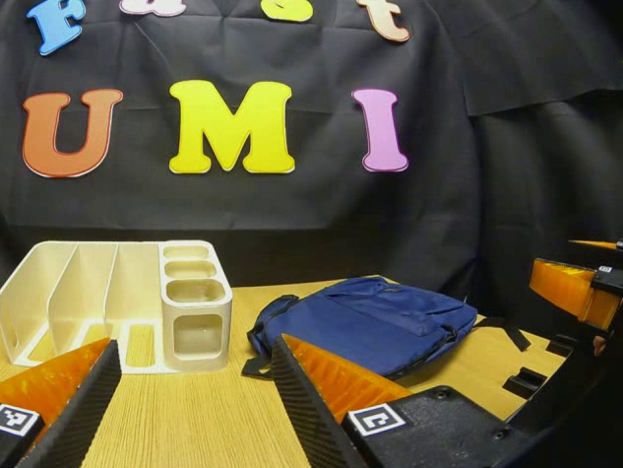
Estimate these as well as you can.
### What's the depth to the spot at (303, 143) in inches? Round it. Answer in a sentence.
The photo places the spot at (303, 143) at a depth of 32 inches.

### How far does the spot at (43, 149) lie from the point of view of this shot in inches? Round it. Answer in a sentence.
The distance between the lens and the spot at (43, 149) is 21 inches.

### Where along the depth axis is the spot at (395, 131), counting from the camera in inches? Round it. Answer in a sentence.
The spot at (395, 131) sits 33 inches from the camera.

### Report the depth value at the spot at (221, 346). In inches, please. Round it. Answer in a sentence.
The spot at (221, 346) is at a depth of 15 inches.

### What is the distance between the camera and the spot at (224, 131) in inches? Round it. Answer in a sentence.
From where the picture was taken, the spot at (224, 131) is about 28 inches away.

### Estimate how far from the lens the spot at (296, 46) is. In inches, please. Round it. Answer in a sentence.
The spot at (296, 46) sits 30 inches from the camera.

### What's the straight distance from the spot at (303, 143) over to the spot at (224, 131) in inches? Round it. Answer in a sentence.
Taking depth into account, the spot at (303, 143) and the spot at (224, 131) are 8 inches apart.

